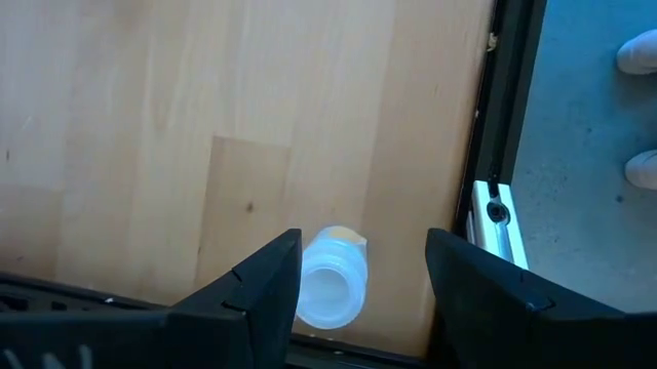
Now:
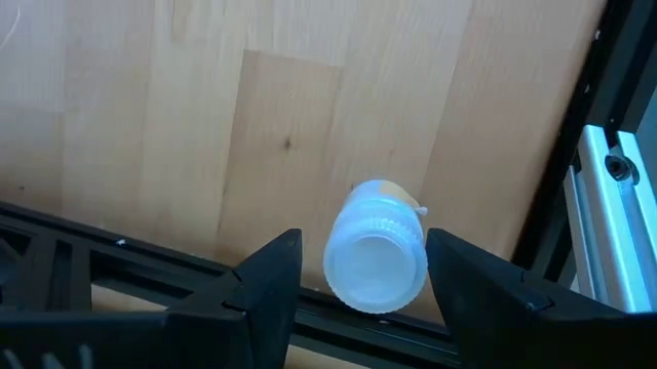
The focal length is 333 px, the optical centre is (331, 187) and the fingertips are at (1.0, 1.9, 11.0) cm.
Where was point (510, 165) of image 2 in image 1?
[426, 213]
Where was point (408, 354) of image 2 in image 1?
out of view
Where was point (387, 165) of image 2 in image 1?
[331, 219]
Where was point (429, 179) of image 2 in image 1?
[365, 229]
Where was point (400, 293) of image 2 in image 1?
[343, 314]
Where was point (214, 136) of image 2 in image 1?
[190, 205]
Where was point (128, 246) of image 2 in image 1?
[116, 303]
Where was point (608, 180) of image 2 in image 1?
[488, 223]
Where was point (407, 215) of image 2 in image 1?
[352, 253]
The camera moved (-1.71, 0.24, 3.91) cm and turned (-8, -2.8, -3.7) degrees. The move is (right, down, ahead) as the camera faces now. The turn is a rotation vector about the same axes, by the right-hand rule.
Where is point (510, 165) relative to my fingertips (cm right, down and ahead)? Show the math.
Match in image 1: (426, 213)
Lens distortion: small
Without the rotation = (426, 213) rotated by (8, 2.8, 3.7) degrees = (443, 173)
Disparity in x = 443 − 510 = -67 px
Pixels from centre = 443 − 331 = 112 px
Depth = (focal length × move right − pixels from centre × move ahead) ÷ disparity = (333 × (-1.71) − 112 × 3.91) ÷ (-67) = (-569.43 − 437.92) ÷ (-67) = -1007.35 ÷ (-67) = 15.0 cm
Right of the camera = (x − centre x) × depth ÷ focal length = (510 − 331) × 15.0 ÷ 333 = 8.1 cm
Down from the camera = (y − centre y) × depth ÷ focal length = (165 − 187) × 15.0 ÷ 333 = -1.0 cm
Offset = (right, down, depth) − fingertips = (8.1, -1.0, 15.0) − (1.0, 1.9, 11.0) = (7.1, -2.9, 4.0) cm
Between the fingers? no
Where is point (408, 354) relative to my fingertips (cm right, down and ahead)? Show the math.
Match in image 1: out of view, so can't triangulate
Depth ≈ 14.7 cm
Right of the camera = (x − centre x) × depth ÷ focal length = (408 − 331) × 14.7 ÷ 333 = 3.4 cm
Down from the camera = (y − centre y) × depth ÷ focal length = (354 − 187) × 14.7 ÷ 333 = 7.4 cm
Offset = (right, down, depth) − fingertips = (3.4, 7.4, 14.7) − (1.0, 1.9, 11.0) = (2.4, 5.5, 3.7) cm
Between the fingers? no
